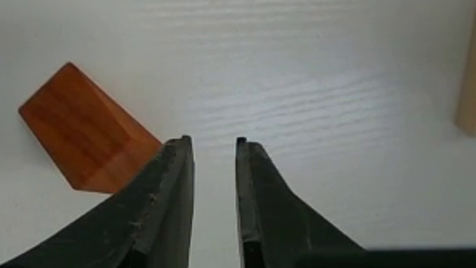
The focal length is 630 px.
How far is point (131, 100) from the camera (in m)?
0.261
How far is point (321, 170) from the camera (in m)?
0.300
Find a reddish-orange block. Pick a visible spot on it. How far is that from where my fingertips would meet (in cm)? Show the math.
Where the fingertips would meet: at (211, 152), depth ≈ 14.9 cm
Reddish-orange block: at (99, 146), depth ≈ 23.8 cm
Forward = object depth - fingertip depth = 23.8 - 14.9 = 8.9 cm
Right of the fingertips ≈ -4.6 cm
Down from the fingertips ≈ 0.9 cm
Total distance = √(forward² + right² + down²) = √(8.9² + (-4.6)² + 0.9²) = 10.1 cm
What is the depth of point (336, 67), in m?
0.283
